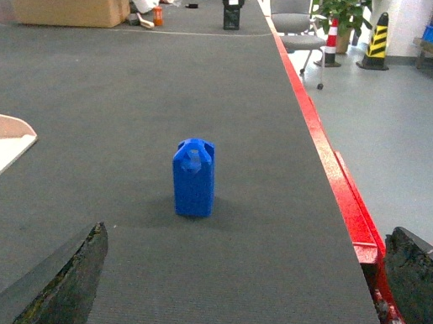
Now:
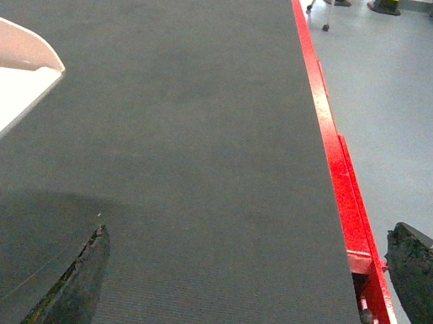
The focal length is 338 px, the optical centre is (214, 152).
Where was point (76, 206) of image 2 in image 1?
[93, 221]
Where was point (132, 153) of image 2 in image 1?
[143, 177]
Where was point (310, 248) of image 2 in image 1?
[316, 241]
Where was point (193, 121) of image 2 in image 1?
hidden
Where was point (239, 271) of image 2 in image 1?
[249, 264]
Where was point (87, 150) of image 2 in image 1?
[102, 178]
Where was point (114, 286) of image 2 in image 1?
[131, 283]
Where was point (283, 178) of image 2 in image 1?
[285, 188]
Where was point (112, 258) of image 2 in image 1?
[128, 260]
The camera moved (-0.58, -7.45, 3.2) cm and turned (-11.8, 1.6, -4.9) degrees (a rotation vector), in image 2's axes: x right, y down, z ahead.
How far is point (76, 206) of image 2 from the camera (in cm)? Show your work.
In image 1: (93, 221)
Lens distortion: small
Without the rotation = (93, 221) rotated by (11.8, -1.6, 4.9) degrees = (82, 140)
Shift in y = 140 - 206 = -66 px
Pixels from centre = 140 - 152 = -12 px
Depth = (focal length * move down - pixels from centre * move ahead) / shift = (338 * (-7.45) - (-12) * 3.2) / (-66) = (-2518.1 - (-38.4)) / (-66) = -2479.7 / (-66) = 37.6 cm
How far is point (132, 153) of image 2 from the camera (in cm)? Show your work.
In image 1: (143, 177)
Lens distortion: small
Without the rotation = (143, 177) rotated by (11.8, -1.6, 4.9) degrees = (134, 100)
Shift in y = 100 - 153 = -53 px
Pixels from centre = 100 - 152 = -52 px
Depth = (focal length * move down - pixels from centre * move ahead) / shift = (338 * (-7.45) - (-52) * 3.2) / (-53) = (-2518.1 - (-166.4)) / (-53) = -2351.7 / (-53) = 44.4 cm
